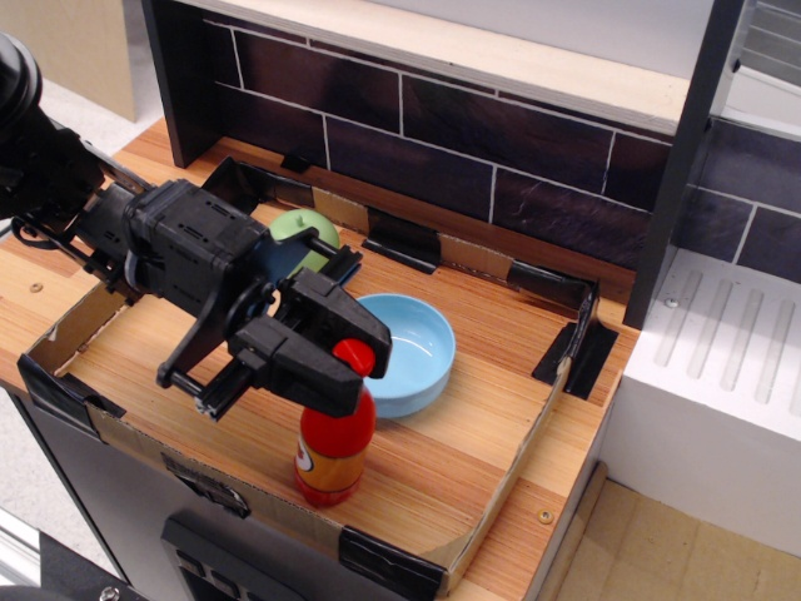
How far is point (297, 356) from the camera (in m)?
0.288
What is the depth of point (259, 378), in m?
0.304
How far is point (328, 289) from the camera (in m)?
0.310
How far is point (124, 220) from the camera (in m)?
0.324
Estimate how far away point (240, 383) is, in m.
0.289
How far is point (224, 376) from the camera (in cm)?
28.8
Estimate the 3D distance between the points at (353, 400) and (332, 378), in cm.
1.6
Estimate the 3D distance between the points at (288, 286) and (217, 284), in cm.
3.9
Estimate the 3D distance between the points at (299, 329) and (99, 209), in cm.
10.2
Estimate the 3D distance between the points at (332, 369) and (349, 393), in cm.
1.2
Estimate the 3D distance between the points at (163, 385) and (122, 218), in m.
0.081
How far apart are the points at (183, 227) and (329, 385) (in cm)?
8.3
